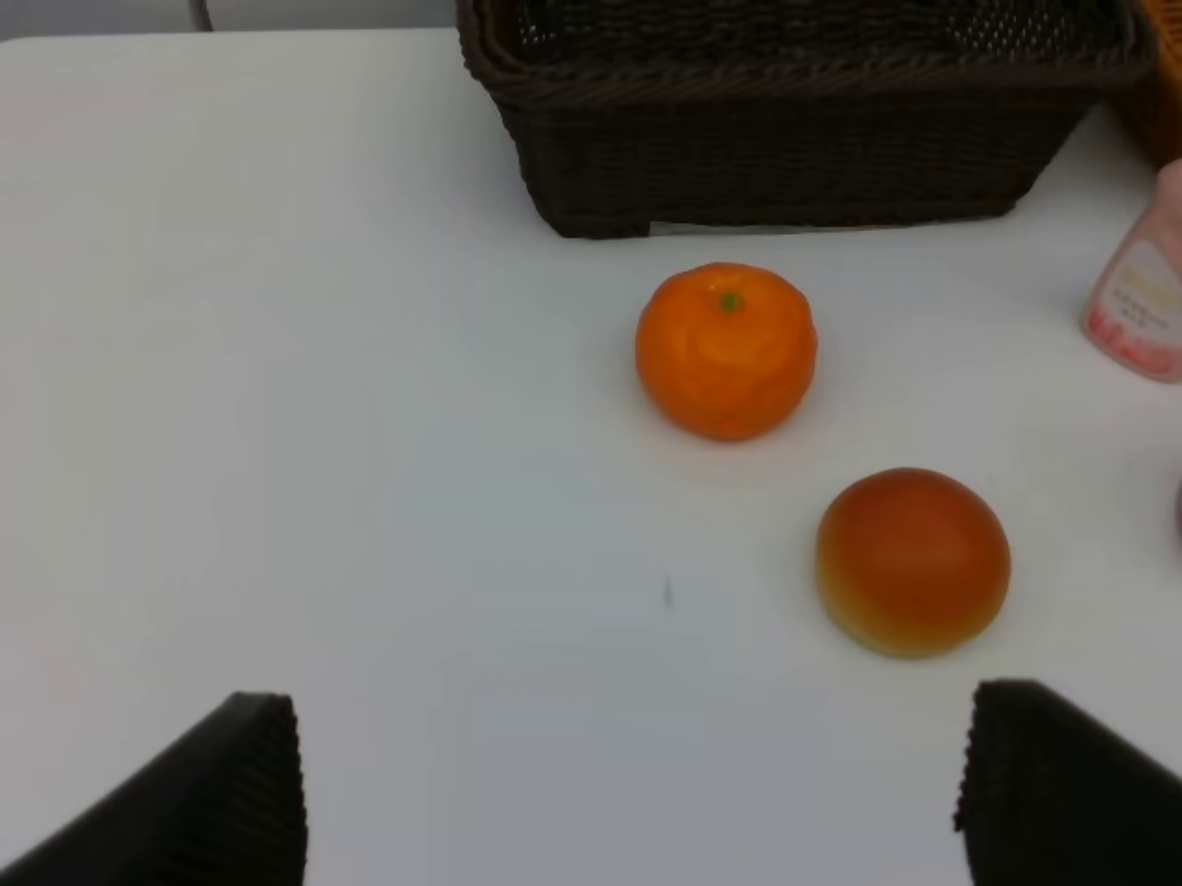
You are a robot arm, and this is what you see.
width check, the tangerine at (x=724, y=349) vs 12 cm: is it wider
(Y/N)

N

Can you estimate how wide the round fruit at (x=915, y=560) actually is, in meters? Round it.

Something like 0.06 m.

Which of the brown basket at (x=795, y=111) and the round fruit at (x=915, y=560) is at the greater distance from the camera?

The brown basket is deeper.

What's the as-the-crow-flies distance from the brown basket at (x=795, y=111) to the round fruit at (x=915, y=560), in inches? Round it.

Just about 8 in.

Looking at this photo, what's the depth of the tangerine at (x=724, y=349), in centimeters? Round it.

That's 41 cm.

